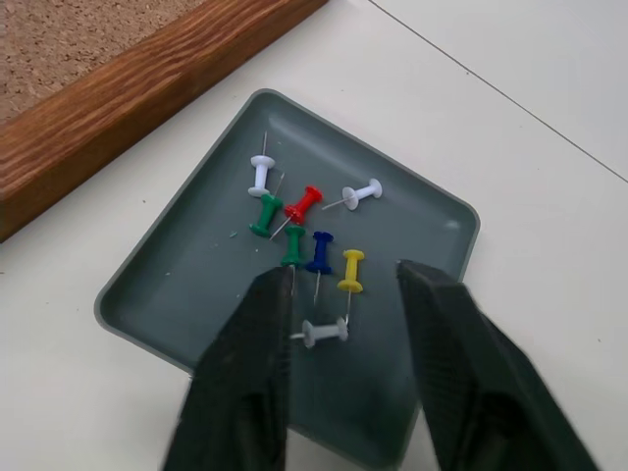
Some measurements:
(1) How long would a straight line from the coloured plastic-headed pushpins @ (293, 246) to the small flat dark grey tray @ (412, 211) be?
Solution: about 2.3 in
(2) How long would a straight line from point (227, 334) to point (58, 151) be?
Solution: about 3.3 in
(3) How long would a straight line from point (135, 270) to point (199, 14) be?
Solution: about 3.8 in
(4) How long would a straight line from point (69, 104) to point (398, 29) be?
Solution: about 6.6 in
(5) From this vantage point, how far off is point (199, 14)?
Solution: about 5.6 in
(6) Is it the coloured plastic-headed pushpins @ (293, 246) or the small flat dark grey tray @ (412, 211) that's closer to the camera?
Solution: the coloured plastic-headed pushpins
